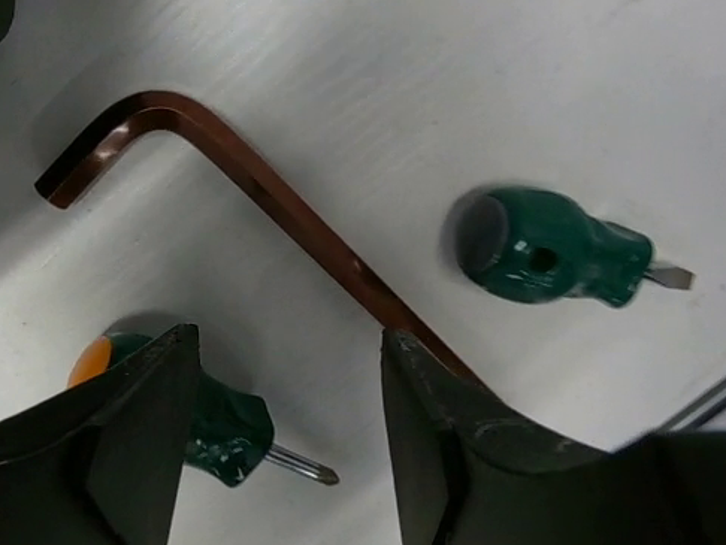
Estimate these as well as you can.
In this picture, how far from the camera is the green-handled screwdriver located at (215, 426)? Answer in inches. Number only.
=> 6.6
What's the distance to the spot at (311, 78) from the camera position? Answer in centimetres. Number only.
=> 16.0
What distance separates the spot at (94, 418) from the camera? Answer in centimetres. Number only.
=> 8.3
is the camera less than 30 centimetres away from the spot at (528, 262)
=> yes
